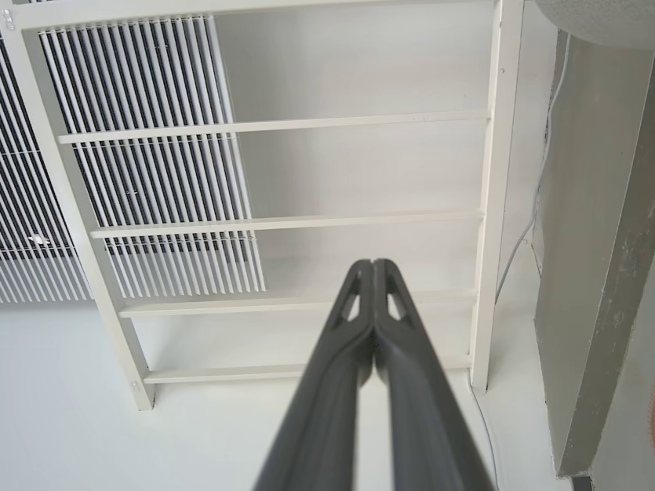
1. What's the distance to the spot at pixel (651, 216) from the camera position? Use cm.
approximately 57.1 centimetres
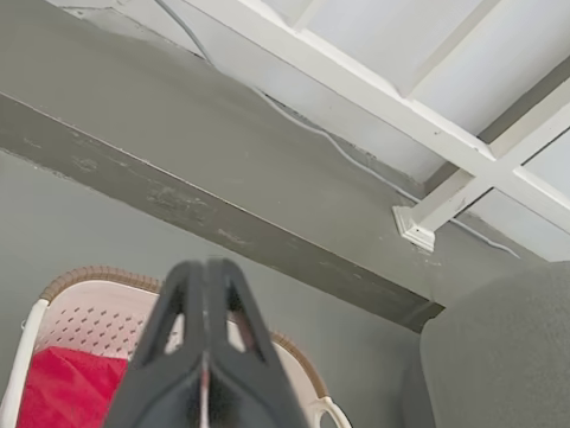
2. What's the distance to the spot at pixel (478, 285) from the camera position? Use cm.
approximately 104.8 centimetres
